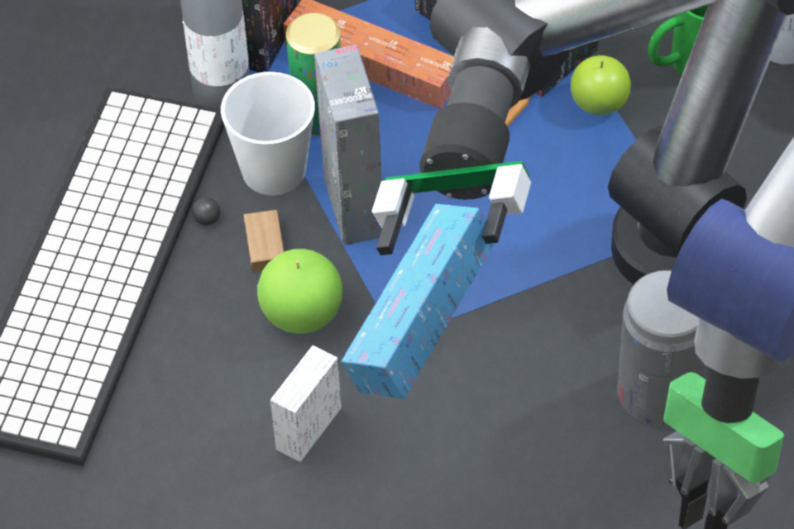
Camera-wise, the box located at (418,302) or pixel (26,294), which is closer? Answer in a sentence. The box located at (418,302) is the nearer one.
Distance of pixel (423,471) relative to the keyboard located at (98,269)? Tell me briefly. Around 0.39 m.
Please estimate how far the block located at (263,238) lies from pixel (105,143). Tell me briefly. Just about 0.21 m.
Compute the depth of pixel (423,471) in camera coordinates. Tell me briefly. 2.39 m from the camera.
